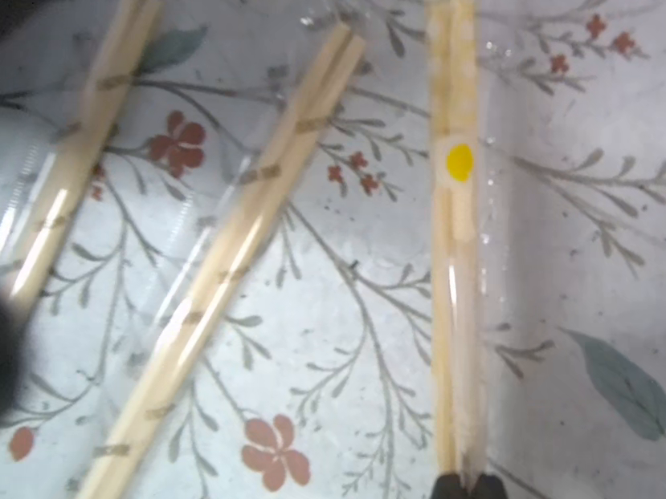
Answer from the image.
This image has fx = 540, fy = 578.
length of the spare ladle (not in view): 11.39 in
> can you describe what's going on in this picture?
three sets of pale wooden chopsticks in clear plastic wrappers are laid out on a light surface with a floral pattern of reddish flowers and grey-green leaves. the one on the right stands nearly upright in the frame and has a yellow spot on it, while the other two lie at a slant. dark shapes poke in at the left and bottom edges.
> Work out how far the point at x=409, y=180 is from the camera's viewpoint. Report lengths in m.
0.119 m
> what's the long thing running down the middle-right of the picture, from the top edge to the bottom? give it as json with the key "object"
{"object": "wrapped wooden chopsticks"}
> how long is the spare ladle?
11.39 in
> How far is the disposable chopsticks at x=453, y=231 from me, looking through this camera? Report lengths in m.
0.113 m
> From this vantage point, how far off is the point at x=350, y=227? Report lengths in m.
0.127 m
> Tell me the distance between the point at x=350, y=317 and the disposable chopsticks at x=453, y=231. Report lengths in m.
0.032 m
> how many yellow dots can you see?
just one
